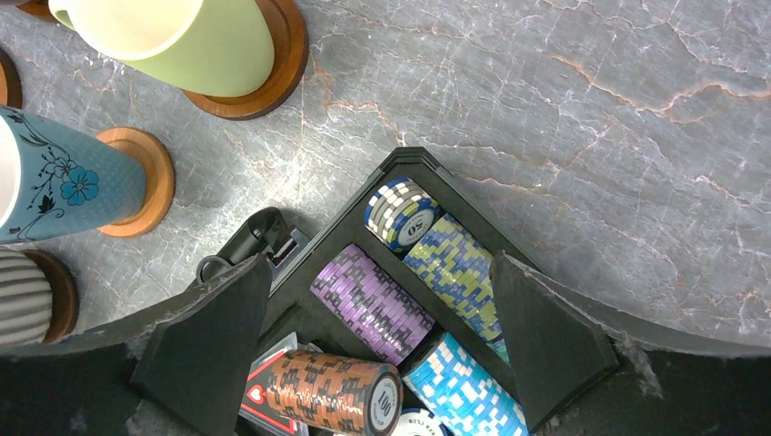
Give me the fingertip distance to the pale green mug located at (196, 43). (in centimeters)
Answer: Around 15.5 cm.
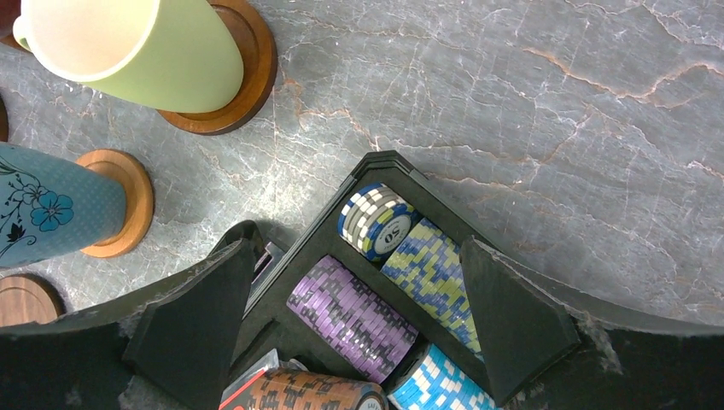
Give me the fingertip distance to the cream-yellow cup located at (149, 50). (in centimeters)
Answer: Around 14.2 cm.
